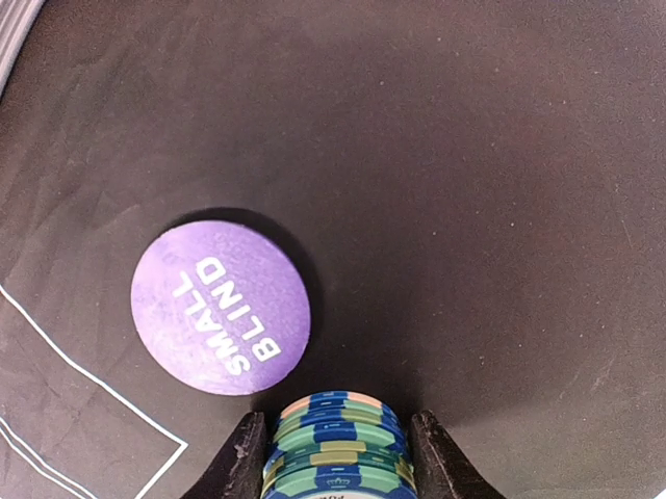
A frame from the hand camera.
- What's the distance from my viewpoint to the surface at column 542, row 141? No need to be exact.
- 8 centimeters
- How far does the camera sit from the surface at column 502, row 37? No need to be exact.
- 7 centimeters
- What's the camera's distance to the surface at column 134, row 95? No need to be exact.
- 7 centimeters
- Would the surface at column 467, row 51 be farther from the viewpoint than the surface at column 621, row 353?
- Nope
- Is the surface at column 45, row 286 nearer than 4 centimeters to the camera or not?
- Nope
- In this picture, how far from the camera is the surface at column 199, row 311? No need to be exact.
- 8 centimeters
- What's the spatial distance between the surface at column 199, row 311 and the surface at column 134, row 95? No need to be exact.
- 6 centimeters
